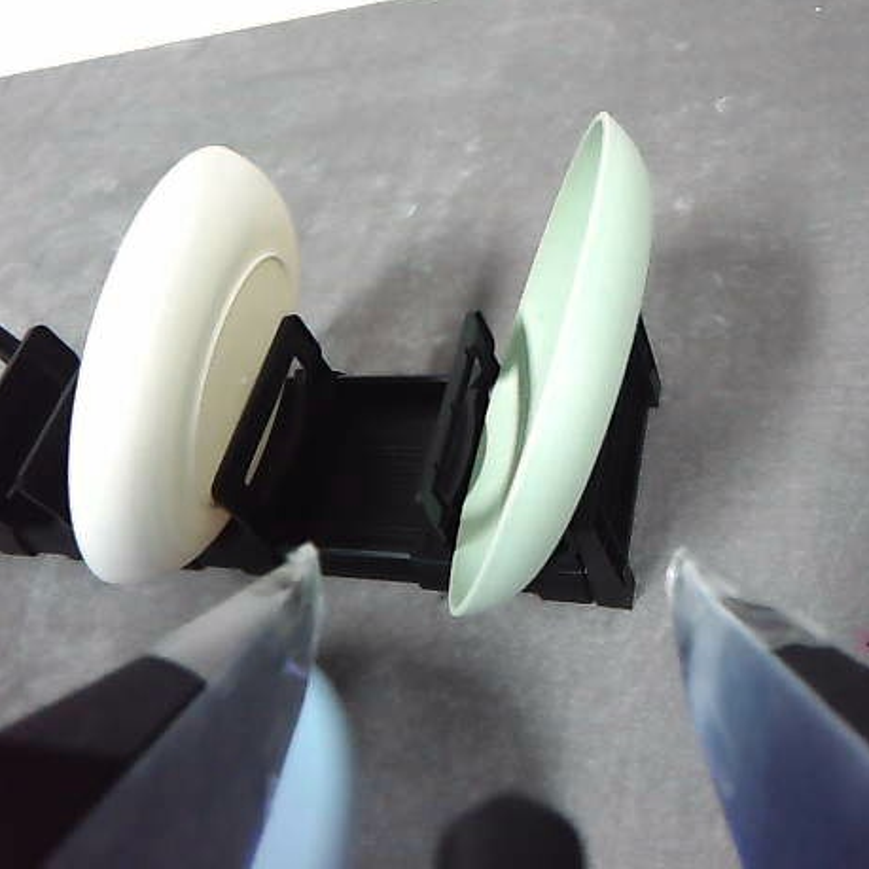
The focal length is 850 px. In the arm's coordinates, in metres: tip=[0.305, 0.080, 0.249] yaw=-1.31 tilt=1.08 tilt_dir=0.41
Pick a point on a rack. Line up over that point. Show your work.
Rack: pixel (370, 453)
Spot straight below the gripper: below the picture
Gap right in the picture ≈ -0.130 m
Gap up in the picture ≈ 0.208 m
Picture right, in the arm's axes = (cos(yaw), sin(yaw)) = (cos(-1.31), sin(-1.31)) = (0.258, -0.966)
Picture up, in the arm's axes = (-sin(yaw), cos(yaw)) = (0.966, 0.258)
Move = gap right × picture right + gap up × picture up = -0.130 × (0.258, -0.966) + 0.208 × (0.966, 0.258) = (0.167, 0.179) m
Target = tip + move = (0.305, 0.080) + (0.167, 0.179) = (0.472, 0.259) m
Length of the move = √(0.167² + 0.179²) = 0.245 m
Lined up to begin with (within 0.02 m)? 0.245 ≥ 0.02, so no
